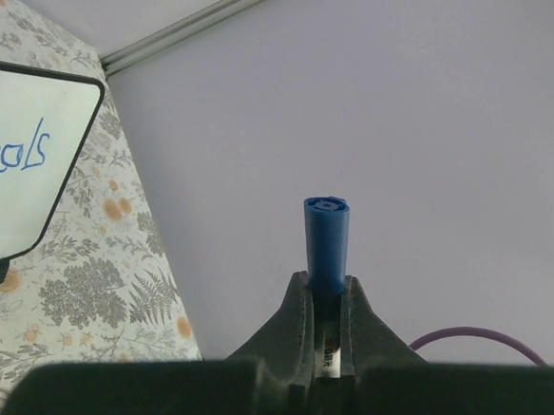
Q: Quick check: how far is the whiteboard near (14, 111) from the blue marker cap near (325, 209)? (in inches) No need to be exact. Tell me briefly.
A: Straight line: 13 inches.
Q: At what distance from the camera does the blue marker cap appear? (in inches) No need to be exact. Tell me briefly.
A: It's roughly 4 inches from the lens.
